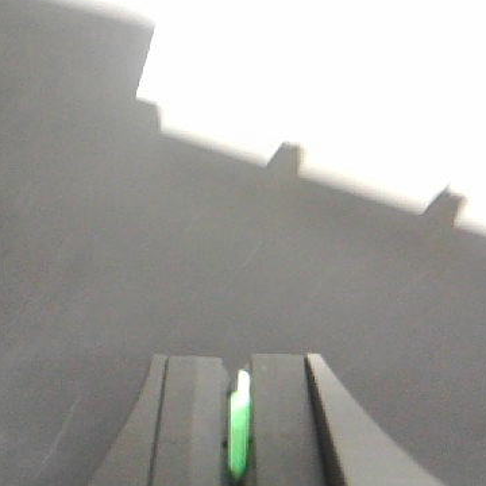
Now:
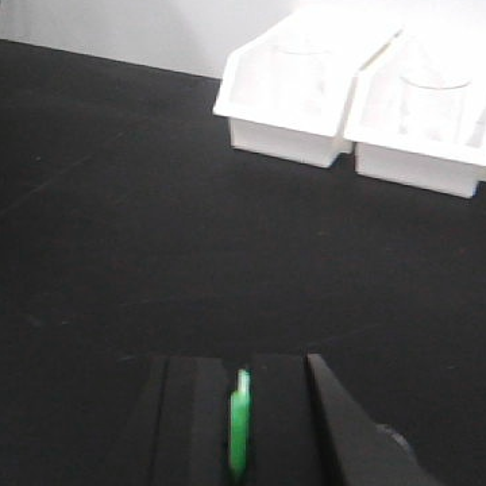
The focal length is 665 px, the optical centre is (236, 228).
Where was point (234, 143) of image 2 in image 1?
[163, 129]
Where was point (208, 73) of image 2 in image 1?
[145, 23]
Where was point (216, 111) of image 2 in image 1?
[140, 95]
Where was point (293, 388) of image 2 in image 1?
on the gripper
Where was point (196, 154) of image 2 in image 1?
[117, 140]
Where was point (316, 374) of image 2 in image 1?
on the gripper
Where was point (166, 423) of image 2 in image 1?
on the gripper
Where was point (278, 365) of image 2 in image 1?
on the gripper
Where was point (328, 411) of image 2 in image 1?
on the gripper
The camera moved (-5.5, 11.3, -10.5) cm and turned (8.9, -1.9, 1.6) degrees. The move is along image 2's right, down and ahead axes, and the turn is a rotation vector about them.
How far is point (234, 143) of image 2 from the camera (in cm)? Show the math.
In image 1: (163, 129)
Lens distortion: small
With the camera's turn undone = (163, 129) rotated by (-8.9, 1.9, -1.6) degrees = (185, 235)
Shift in y = 235 - 143 = 92 px
Pixels from centre = 235 - 228 = 7 px
Depth = (focal length * move down - pixels from centre * move ahead) / shift = (665 * 11.3 - 7 * (-10.5)) / 92 = (7514.5 - (-73.5)) / 92 = 7588 / 92 = 82.5 cm
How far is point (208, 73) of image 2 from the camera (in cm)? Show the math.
In image 1: (145, 23)
Lens distortion: small
With the camera's turn undone = (145, 23) rotated by (-8.9, 1.9, -1.6) degrees = (166, 135)
Shift in y = 135 - 73 = 62 px
Pixels from centre = 135 - 228 = -93 px
Depth = (focal length * move down - pixels from centre * move ahead) / shift = (665 * 11.3 - (-93) * (-10.5)) / 62 = (7514.5 - 976.5) / 62 = 6538 / 62 = 105.5 cm
